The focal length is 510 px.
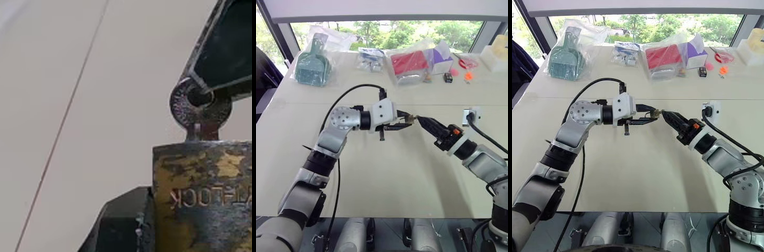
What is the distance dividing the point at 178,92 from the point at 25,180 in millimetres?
245

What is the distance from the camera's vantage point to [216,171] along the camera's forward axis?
0.09 meters

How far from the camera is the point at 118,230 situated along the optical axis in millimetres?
76

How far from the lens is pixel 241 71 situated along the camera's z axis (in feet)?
0.32

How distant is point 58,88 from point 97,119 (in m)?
0.07

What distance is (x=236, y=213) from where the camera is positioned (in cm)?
9.0

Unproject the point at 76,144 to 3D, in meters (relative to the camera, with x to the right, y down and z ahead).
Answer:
(-0.031, 0.012, 0.333)

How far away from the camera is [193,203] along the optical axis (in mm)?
92

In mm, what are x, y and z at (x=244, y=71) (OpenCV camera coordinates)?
(23, -10, 96)

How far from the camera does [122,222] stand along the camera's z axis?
0.257 ft

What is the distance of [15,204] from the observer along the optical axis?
1.034 ft

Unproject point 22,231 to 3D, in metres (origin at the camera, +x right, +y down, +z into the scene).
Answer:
(-0.059, 0.061, 0.292)

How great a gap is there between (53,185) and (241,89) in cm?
22.7

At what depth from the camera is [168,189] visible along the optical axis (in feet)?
0.31

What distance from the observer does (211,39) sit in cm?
9.6
